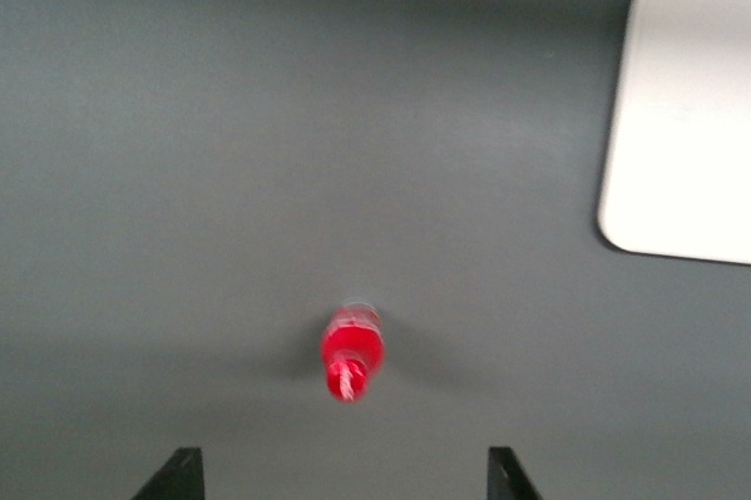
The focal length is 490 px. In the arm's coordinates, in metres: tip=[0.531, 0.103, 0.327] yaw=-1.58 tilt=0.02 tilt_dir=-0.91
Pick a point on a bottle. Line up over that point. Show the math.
Bottle: at (352, 345)
Spot straight below the gripper: (357, 305)
Gap right in the picture ≈ -0.003 m
Gap up in the picture ≈ -0.019 m
Picture right, in the arm's axes = (cos(yaw), sin(yaw)) = (cos(-1.58), sin(-1.58)) = (-0.009, -1.000)
Picture up, in the arm's axes = (-sin(yaw), cos(yaw)) = (1.000, -0.009)
Move = gap right × picture right + gap up × picture up = -0.003 × (-0.009, -1.000) + (-0.019) × (1.000, -0.009) = (-0.019, 0.003) m
Goal = tip + move = (0.531, 0.103) + (-0.019, 0.003) = (0.512, 0.106) m
Distance to move = √((-0.019)² + 0.003²) = 0.019 m
Lined up before moving (within 0.02 m)? 0.019 < 0.02, so yes
